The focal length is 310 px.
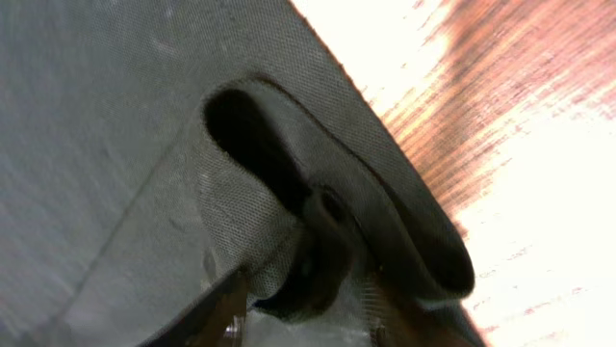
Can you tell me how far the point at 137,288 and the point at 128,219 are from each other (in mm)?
51

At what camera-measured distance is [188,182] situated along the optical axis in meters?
0.124

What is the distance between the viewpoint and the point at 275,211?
0.313 feet

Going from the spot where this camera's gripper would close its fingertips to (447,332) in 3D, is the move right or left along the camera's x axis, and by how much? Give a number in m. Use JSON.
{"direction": "right", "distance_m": 0.027}

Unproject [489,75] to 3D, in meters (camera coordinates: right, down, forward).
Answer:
(0.045, -0.024, 0.076)

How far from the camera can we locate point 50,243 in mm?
185

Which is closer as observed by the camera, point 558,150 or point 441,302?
point 558,150

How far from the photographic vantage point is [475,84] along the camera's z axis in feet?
0.256

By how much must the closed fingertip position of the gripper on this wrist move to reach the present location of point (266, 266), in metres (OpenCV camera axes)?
(-0.012, -0.006, 0.001)

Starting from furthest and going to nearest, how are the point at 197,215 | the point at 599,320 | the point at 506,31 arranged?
the point at 197,215 → the point at 599,320 → the point at 506,31

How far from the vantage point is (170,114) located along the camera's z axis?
11.3 centimetres

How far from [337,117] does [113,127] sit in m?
0.094

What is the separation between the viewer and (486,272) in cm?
10.0

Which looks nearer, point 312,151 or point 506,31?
point 506,31

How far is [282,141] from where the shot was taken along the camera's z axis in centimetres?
10.1

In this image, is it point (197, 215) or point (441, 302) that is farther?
point (197, 215)

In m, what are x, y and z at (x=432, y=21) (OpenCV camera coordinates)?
(0.031, -0.036, 0.075)

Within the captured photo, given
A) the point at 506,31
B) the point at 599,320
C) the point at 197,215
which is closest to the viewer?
the point at 506,31

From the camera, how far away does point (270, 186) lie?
10.6 cm

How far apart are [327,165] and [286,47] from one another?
0.037 m

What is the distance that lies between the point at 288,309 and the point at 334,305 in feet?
0.075

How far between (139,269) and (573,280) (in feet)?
0.604

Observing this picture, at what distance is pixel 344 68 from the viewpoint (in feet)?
0.285

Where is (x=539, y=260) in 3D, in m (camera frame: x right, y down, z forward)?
(0.070, 0.026, 0.092)

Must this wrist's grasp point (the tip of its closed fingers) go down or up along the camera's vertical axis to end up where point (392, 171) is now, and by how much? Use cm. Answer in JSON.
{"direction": "up", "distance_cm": 3.5}

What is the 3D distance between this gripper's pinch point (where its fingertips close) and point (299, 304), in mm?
14
